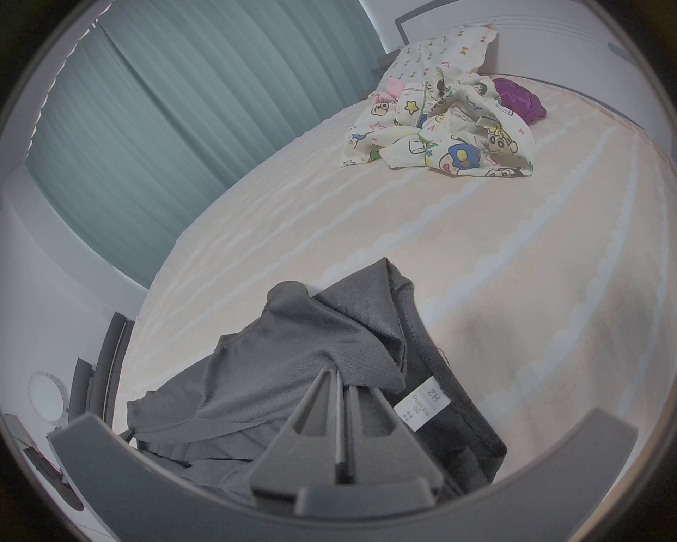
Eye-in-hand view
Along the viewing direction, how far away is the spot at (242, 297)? approximately 230 millimeters
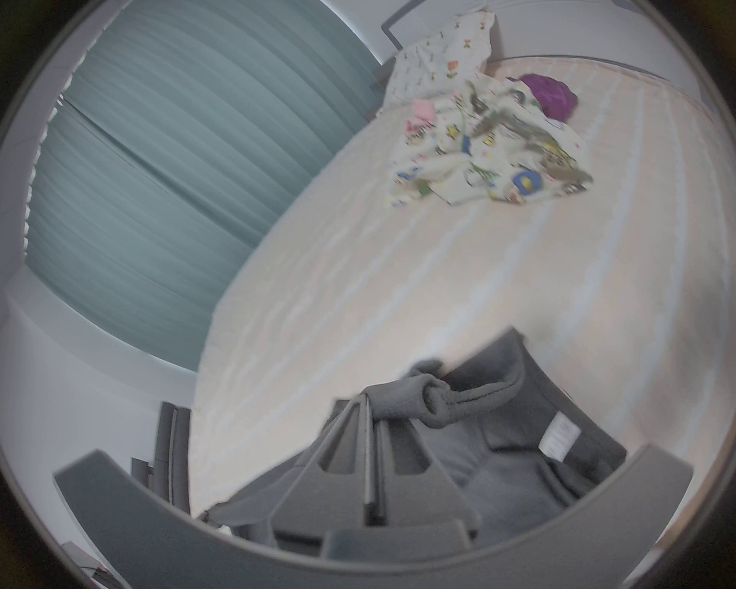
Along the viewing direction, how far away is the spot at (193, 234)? approximately 1124 millimeters
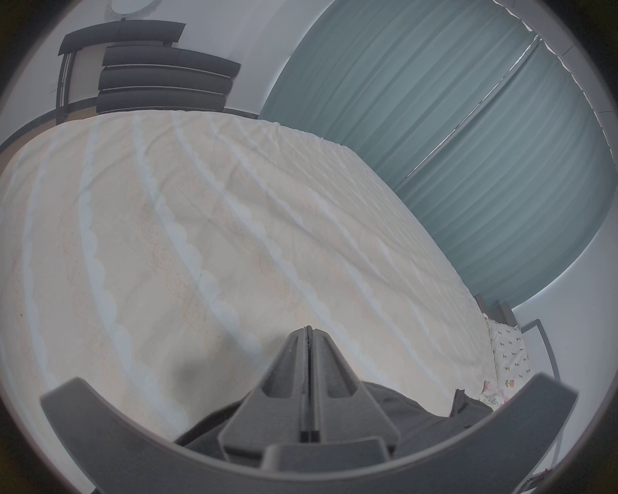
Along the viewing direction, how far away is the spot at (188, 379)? approximately 79 millimeters
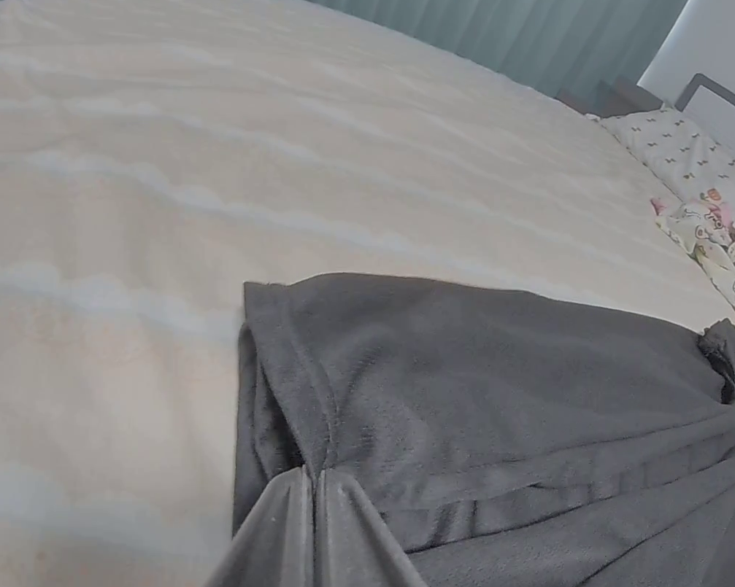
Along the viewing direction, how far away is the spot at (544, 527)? approximately 127 millimeters
